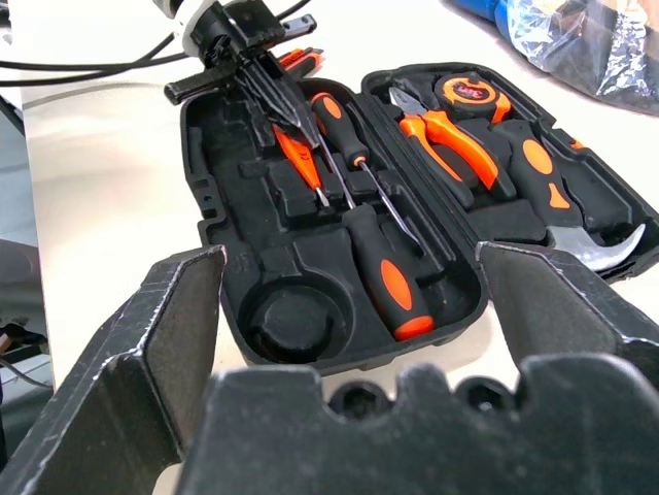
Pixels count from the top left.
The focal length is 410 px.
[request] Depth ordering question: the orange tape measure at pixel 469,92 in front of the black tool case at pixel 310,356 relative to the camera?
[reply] Nope.
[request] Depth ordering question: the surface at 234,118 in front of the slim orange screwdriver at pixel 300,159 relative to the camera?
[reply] Nope.
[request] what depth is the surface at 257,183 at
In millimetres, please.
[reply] ~288 millimetres.
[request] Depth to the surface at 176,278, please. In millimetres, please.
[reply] ~70 millimetres.
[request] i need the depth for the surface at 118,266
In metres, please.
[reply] ~0.242 metres.
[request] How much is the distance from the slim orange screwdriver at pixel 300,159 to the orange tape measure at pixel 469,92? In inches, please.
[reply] ~6.9 inches.
